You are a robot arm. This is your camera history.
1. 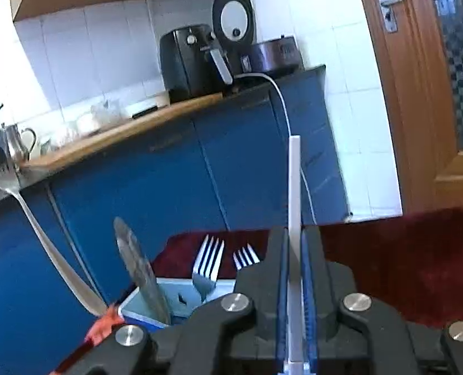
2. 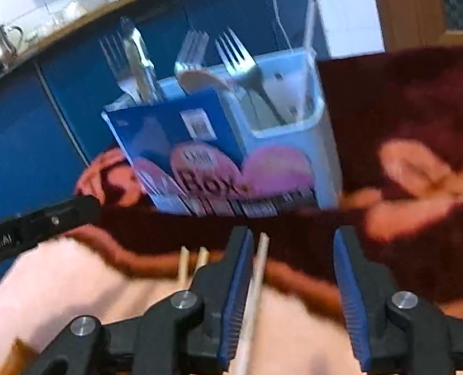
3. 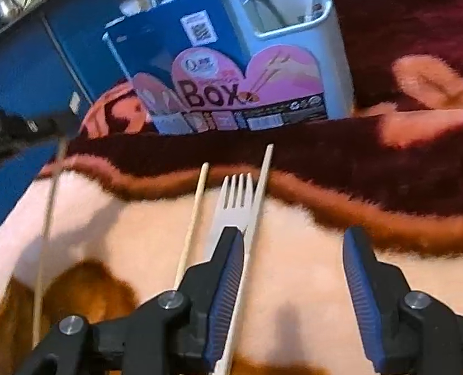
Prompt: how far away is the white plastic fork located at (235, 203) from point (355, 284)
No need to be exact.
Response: ~127 millimetres.

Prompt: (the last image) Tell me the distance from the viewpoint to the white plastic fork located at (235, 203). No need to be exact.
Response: ~218 millimetres.

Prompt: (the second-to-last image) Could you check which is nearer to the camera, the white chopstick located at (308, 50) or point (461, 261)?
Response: Point (461, 261).

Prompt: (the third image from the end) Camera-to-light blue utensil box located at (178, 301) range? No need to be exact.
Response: ~330 millimetres.

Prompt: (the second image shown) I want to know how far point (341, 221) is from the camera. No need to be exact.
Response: ~245 millimetres.

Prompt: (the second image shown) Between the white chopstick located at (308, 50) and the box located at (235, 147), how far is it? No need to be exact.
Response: ~93 millimetres.

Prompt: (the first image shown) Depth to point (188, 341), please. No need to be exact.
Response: ~71 millimetres.

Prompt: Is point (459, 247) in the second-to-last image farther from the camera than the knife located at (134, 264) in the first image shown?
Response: No.

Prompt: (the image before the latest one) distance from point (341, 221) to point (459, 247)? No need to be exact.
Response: ~89 millimetres.

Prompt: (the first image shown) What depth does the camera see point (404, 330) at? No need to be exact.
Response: ~65 millimetres.

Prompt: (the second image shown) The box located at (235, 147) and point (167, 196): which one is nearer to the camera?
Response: The box located at (235, 147).

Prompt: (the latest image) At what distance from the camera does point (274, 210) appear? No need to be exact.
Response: ~201 millimetres.

